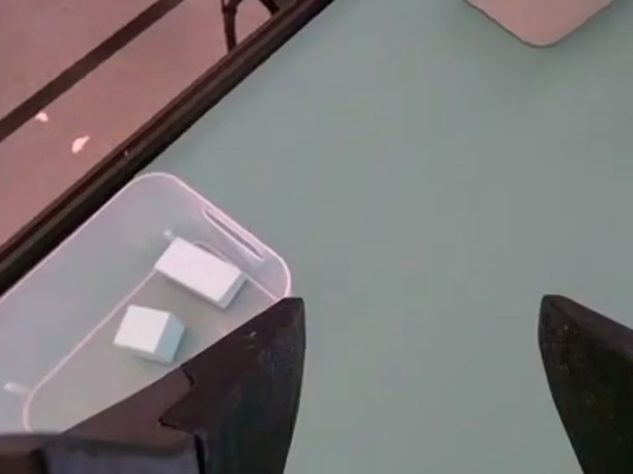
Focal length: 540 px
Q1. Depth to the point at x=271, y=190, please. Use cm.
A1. The depth is 44.7 centimeters.

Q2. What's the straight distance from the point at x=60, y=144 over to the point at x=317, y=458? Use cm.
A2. approx 152.5 centimeters

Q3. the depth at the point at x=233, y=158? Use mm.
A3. About 466 millimeters.

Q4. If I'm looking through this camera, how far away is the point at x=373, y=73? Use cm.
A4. Close to 48.8 centimeters.

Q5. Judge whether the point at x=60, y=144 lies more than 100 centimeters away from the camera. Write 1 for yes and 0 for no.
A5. 1

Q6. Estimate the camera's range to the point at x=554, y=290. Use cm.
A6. It's 37.6 centimeters away.

